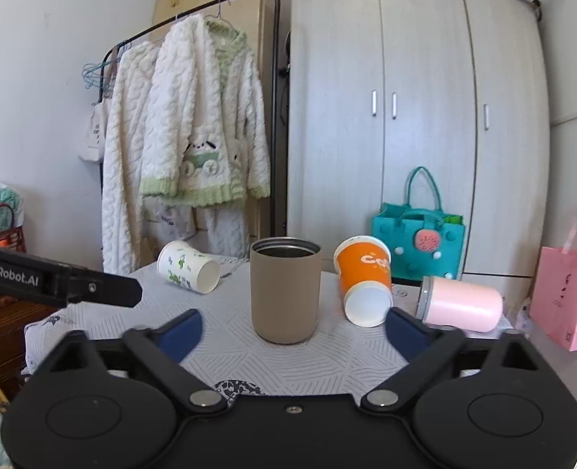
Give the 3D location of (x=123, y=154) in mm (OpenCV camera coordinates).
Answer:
(-581, -286, 913)

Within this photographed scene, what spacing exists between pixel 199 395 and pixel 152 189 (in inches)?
31.47

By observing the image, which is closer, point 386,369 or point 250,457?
point 250,457

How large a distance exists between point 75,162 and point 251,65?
3.206ft

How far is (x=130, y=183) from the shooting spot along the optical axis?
951mm

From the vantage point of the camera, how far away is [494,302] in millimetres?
299

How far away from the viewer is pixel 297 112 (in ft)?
3.450

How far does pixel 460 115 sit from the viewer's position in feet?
2.912

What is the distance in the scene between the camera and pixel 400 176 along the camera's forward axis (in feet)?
3.284

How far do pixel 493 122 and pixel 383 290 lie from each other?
955 millimetres

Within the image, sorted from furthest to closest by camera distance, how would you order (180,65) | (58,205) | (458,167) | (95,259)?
(95,259) → (58,205) → (458,167) → (180,65)

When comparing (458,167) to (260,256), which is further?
(458,167)

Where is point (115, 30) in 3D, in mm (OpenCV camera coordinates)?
(-961, -1139, 1162)

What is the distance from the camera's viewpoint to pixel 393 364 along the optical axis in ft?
0.895

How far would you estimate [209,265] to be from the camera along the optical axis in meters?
0.417

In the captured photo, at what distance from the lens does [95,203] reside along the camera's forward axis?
4.366ft

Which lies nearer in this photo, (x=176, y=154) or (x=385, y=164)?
(x=176, y=154)

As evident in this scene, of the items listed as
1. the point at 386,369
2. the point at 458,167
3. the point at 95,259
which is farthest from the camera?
the point at 95,259

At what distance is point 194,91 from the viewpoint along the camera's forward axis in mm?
759

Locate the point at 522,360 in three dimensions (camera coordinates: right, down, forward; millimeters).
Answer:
(67, 35, 60)

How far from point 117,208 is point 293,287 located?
2.809 feet

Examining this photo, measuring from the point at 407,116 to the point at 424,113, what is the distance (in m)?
0.066

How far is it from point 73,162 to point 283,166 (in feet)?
3.447
